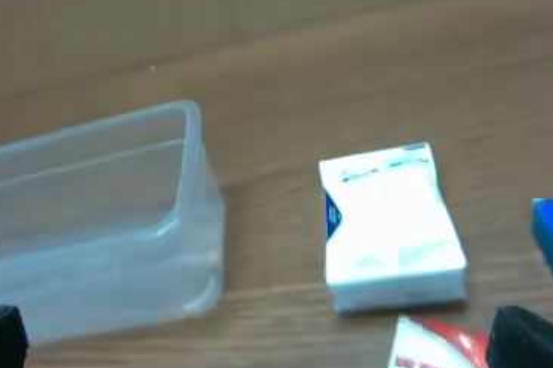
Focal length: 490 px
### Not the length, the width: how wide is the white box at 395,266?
Approx. 3.0 in

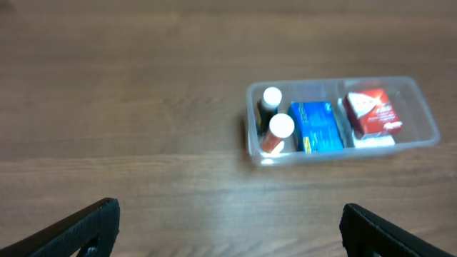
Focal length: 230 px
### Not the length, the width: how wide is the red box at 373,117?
Approx. 3.1 in

